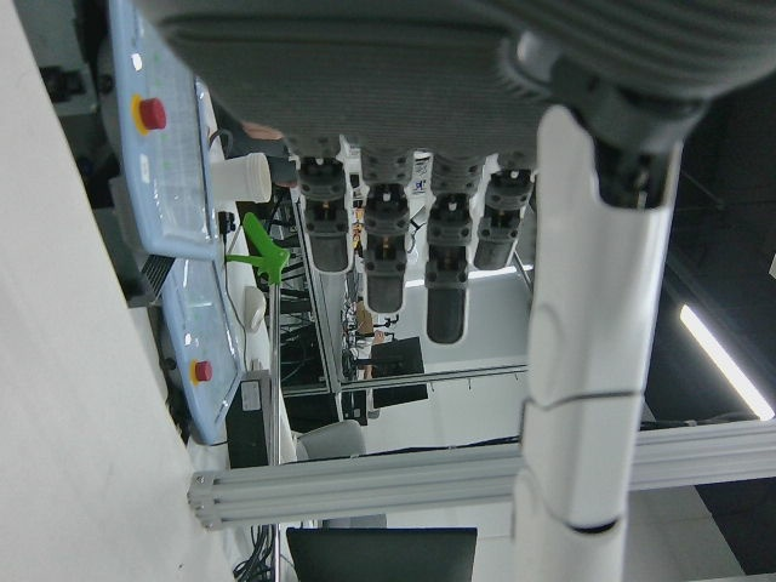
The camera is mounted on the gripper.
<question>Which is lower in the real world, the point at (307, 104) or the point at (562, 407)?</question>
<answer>The point at (307, 104)</answer>
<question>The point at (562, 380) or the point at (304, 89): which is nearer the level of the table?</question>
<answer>The point at (304, 89)</answer>
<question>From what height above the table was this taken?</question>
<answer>0.247 meters</answer>
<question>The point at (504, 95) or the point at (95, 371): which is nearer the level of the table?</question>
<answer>The point at (95, 371)</answer>
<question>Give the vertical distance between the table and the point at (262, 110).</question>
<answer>0.225 meters</answer>
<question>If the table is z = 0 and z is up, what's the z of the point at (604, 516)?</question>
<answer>0.283 meters</answer>
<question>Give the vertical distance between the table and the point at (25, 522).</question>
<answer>0.000 meters</answer>
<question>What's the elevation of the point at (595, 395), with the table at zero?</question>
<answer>0.277 meters</answer>
